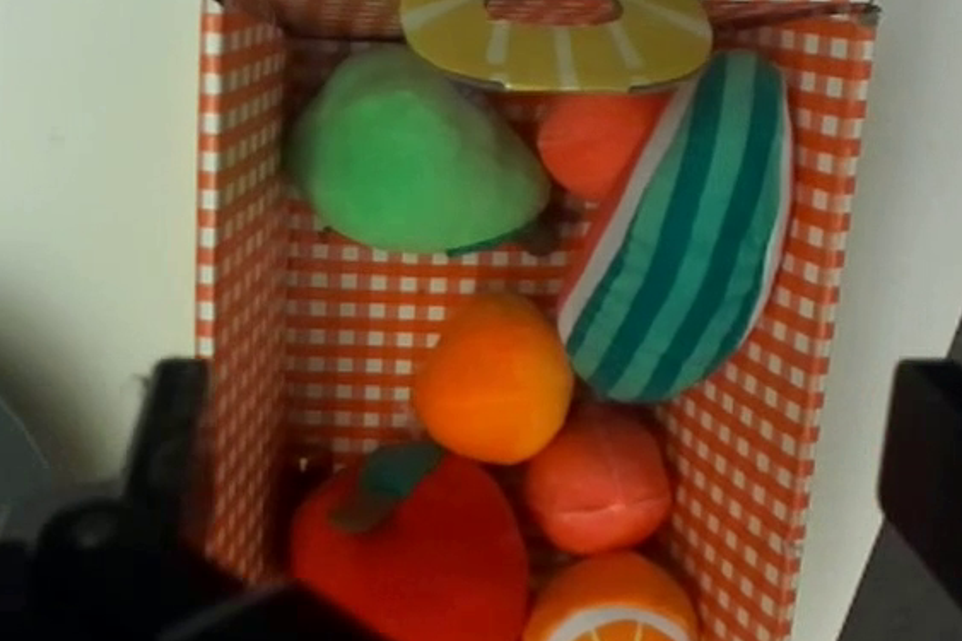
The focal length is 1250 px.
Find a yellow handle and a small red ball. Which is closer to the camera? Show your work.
Yellow handle: at (554, 62), depth ≈ 31.1 cm
Small red ball: at (597, 139), depth ≈ 38.6 cm
Depths: 31.1 < 38.6
Answer: yellow handle
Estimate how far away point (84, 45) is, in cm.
43.4
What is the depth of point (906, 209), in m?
0.45
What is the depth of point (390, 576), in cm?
40.2
